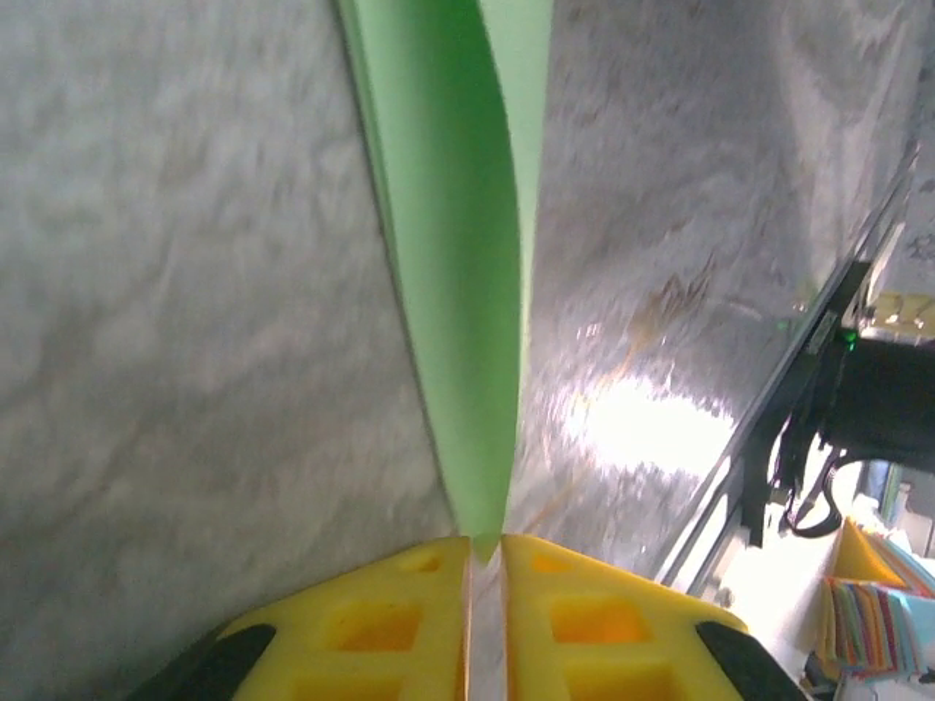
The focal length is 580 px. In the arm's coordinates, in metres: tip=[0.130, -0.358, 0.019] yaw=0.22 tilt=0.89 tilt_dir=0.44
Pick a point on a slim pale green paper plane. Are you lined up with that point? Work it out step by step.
Slim pale green paper plane: pixel (449, 73)
Spot straight below the gripper: (451, 550)
Offset right in the picture ~ -0.003 m
Offset up in the picture ~ 0.073 m
Picture right, in the arm's axes = (cos(yaw), sin(yaw)) = (cos(0.22), sin(0.22)) = (0.976, 0.218)
Picture up, in the arm's axes = (-sin(yaw), cos(yaw)) = (-0.218, 0.976)
Move = offset right * picture right + offset up * picture up = -0.003 * (0.976, 0.218) + 0.073 * (-0.218, 0.976) = (-0.019, 0.071) m
New position = tip + move = (0.130, -0.358) + (-0.019, 0.071) = (0.111, -0.287) m
Distance to move = sqrt((-0.019)**2 + 0.071**2) = 0.073 m
Lined up (within 0.02 m)? 0.073 >= 0.02, so no
